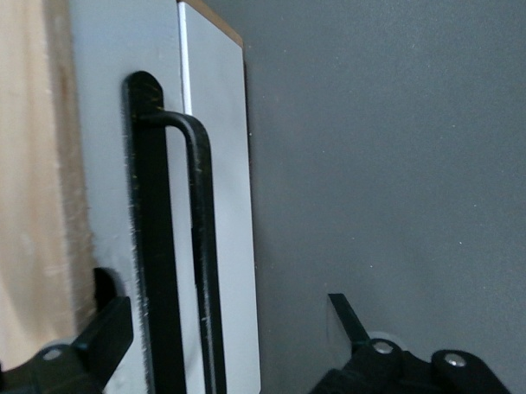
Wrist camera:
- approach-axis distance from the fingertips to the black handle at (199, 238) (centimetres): 0.8
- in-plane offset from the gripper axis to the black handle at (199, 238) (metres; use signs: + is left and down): (0.016, -0.037)
